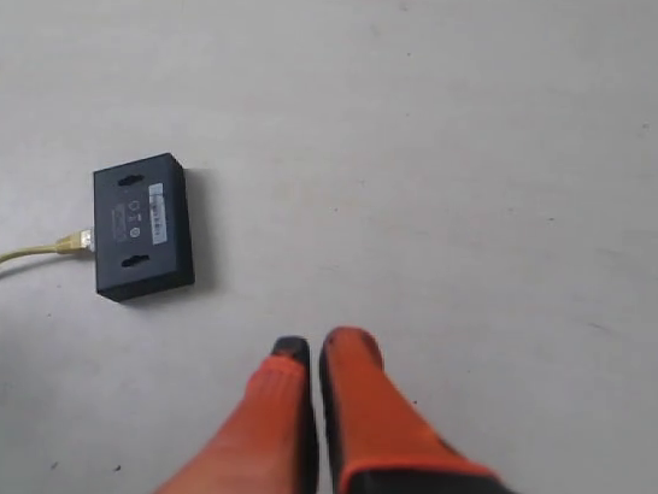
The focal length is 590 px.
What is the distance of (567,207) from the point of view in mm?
347

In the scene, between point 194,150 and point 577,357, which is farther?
point 194,150

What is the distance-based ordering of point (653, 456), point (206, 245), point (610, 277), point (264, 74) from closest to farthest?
point (653, 456) < point (610, 277) < point (206, 245) < point (264, 74)

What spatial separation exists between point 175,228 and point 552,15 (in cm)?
28.1

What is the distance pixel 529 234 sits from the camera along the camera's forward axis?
0.345 m

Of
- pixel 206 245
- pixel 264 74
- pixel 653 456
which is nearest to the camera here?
pixel 653 456

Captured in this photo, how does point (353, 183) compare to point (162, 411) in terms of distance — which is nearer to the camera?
point (162, 411)

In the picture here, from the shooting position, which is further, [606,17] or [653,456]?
[606,17]

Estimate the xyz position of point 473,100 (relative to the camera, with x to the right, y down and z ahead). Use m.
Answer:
(0.092, -0.094, 0.381)

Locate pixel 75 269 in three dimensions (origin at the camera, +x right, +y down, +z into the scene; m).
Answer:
(-0.162, 0.014, 0.377)

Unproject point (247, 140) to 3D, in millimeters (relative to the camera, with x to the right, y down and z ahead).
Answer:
(-54, -71, 392)

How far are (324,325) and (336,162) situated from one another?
106mm

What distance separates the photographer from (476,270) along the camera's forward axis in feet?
1.122

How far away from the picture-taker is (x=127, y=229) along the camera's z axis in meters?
0.360

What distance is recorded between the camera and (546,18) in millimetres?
394

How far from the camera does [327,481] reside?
31.4 cm

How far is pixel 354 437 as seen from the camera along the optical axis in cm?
8.2

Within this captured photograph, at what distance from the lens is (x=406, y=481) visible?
7.0 centimetres

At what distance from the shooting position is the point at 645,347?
12.42 inches

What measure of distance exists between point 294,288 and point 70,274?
0.146 m

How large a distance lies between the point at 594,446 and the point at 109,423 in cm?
25.9

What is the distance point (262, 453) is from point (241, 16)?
16.15 inches

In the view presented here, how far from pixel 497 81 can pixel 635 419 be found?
21.2cm
